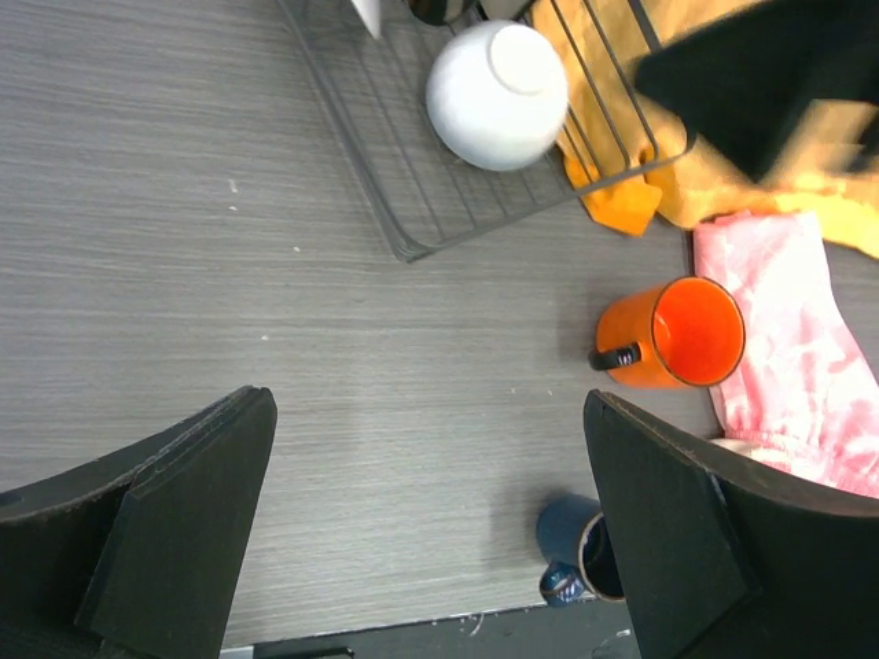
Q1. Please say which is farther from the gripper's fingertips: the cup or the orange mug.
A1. The orange mug.

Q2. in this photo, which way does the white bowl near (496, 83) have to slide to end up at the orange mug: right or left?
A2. Right.

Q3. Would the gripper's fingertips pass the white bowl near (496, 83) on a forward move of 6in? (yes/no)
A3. No.

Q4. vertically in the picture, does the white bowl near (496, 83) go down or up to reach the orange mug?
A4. Down.

